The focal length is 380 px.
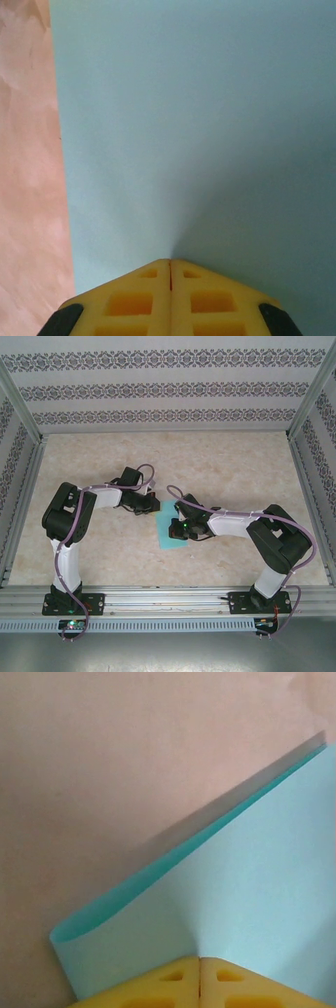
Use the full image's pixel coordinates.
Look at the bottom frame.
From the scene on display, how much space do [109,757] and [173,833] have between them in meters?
0.02

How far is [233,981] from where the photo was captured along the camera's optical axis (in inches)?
3.12

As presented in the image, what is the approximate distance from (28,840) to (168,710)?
0.118 ft

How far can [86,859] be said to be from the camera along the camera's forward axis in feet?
0.23

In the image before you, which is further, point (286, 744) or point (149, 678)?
point (286, 744)

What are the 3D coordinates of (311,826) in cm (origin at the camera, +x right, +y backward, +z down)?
(4.5, -11.8, -0.4)

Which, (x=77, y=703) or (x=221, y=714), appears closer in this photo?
(x=77, y=703)

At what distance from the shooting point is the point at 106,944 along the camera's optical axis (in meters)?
0.08

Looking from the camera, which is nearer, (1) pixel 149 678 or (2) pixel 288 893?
(1) pixel 149 678

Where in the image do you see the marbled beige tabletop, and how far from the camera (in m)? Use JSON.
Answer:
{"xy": [36, 746], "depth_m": 0.060}

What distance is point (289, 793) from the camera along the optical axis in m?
0.11

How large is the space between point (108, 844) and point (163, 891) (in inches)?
0.71

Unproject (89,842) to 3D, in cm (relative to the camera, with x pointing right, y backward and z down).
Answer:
(-1.4, -7.0, 0.1)

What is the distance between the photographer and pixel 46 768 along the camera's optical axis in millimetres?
62

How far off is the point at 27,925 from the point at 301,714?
3.41 inches

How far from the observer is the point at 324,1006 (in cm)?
6.7

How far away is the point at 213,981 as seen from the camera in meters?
0.08

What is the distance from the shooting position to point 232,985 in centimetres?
7.5
